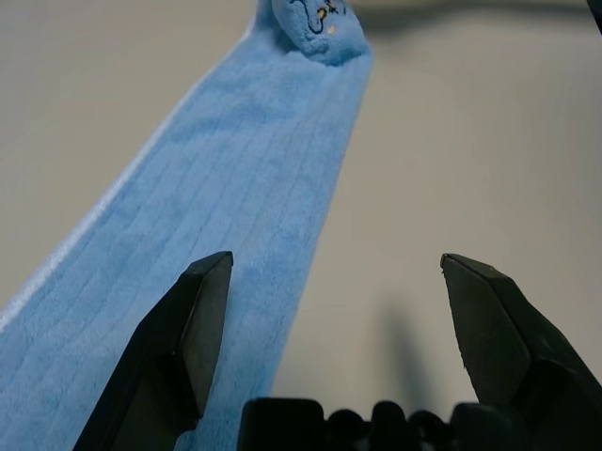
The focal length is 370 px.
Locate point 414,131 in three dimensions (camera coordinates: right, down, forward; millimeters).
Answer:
(73, -63, 239)

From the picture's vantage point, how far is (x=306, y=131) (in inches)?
8.91

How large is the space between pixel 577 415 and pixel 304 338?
0.106m

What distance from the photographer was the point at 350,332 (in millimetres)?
160

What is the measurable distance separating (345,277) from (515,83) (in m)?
0.209

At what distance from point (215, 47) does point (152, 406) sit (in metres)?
0.312

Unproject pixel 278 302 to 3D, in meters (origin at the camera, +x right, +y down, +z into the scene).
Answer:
(-0.010, 0.033, 0.165)

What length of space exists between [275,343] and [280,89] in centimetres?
17.2

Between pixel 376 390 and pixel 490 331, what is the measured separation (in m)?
0.070

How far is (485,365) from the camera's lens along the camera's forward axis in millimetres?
91

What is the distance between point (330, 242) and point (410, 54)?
19.9cm

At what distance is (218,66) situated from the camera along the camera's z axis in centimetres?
28.6

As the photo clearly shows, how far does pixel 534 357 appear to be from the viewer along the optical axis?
2.82 inches

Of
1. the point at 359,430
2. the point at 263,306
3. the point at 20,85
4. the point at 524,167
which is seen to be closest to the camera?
the point at 359,430

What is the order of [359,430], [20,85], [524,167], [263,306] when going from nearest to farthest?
[359,430], [263,306], [524,167], [20,85]

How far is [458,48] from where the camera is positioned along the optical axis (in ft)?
0.986

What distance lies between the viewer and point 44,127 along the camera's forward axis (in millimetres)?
257

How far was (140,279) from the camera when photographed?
0.172 m

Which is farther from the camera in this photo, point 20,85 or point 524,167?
point 20,85

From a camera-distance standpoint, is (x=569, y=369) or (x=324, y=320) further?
(x=324, y=320)

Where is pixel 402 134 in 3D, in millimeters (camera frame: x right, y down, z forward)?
(64, -60, 238)

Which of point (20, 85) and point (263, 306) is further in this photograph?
point (20, 85)

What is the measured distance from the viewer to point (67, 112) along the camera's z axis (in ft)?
0.877
